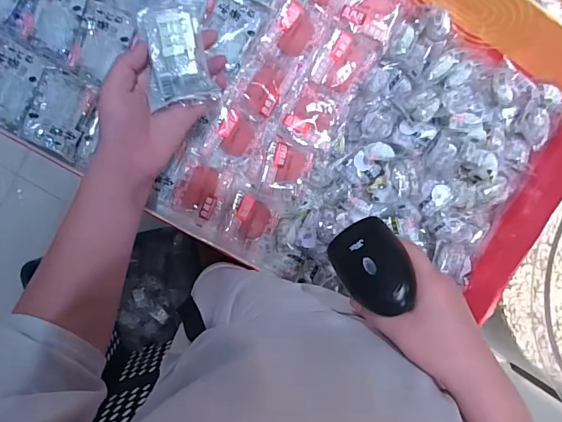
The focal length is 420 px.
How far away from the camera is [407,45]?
59.0 centimetres

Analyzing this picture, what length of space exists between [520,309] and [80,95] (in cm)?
72.4

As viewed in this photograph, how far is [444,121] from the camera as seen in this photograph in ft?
1.967

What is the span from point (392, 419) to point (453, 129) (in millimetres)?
410

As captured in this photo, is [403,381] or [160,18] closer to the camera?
[403,381]

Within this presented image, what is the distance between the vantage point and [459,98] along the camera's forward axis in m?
0.600

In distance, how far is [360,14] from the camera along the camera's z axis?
0.582 m

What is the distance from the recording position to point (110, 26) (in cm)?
52.5

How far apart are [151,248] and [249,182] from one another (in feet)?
2.637

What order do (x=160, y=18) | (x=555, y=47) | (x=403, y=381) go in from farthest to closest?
(x=555, y=47), (x=160, y=18), (x=403, y=381)

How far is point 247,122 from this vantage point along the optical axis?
587mm

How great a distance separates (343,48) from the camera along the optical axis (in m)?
0.584

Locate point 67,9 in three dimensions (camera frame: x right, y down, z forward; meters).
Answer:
(-0.264, -0.248, 0.519)

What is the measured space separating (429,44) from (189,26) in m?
0.353

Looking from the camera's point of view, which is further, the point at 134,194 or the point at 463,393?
the point at 134,194

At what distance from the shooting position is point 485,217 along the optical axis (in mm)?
632

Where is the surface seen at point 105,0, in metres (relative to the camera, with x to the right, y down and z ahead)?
(-0.221, -0.262, 0.531)

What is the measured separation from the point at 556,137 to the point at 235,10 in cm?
47.3

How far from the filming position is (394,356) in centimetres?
36.4

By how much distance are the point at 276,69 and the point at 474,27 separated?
26.8 centimetres

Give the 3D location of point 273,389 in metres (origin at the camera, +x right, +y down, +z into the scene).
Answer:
(-0.006, 0.122, 0.281)

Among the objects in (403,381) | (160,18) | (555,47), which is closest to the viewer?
(403,381)

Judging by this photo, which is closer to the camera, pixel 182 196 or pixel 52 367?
pixel 52 367
